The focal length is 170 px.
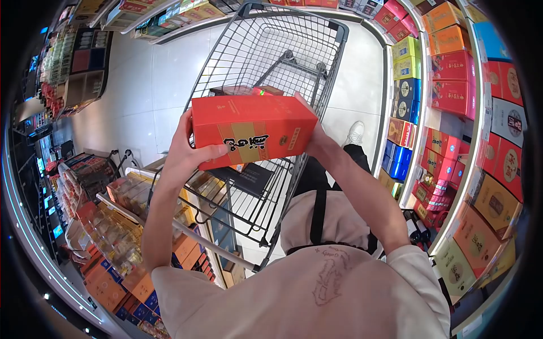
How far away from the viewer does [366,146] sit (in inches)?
47.98

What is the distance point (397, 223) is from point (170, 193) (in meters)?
0.423

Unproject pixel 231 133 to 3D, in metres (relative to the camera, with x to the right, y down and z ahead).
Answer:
(-0.058, -0.056, 0.259)

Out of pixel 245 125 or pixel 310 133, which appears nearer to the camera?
pixel 245 125

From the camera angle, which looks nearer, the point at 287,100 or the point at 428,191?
the point at 287,100

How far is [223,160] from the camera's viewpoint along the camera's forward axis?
0.969ft

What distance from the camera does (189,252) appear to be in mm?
1057

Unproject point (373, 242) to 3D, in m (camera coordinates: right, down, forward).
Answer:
(0.294, 0.207, 0.398)

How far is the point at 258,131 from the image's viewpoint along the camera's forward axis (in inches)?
11.10

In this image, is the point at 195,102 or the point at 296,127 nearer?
the point at 195,102

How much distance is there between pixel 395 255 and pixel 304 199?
337 millimetres

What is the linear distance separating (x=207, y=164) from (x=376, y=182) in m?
0.314

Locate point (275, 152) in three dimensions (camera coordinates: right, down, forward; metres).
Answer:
(0.013, -0.034, 0.338)

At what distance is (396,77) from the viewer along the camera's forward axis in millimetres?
775

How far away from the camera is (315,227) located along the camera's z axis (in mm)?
423

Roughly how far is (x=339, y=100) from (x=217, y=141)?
1.270m

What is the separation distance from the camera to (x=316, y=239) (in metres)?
0.403

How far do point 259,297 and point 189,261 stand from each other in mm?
1131

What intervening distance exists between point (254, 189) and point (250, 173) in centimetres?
8.0

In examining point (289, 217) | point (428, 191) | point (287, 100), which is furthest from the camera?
point (428, 191)

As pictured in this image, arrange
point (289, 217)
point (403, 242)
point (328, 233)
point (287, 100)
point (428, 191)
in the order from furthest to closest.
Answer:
point (428, 191), point (289, 217), point (328, 233), point (287, 100), point (403, 242)

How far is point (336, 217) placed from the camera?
0.414 metres

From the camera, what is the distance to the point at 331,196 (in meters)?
0.509
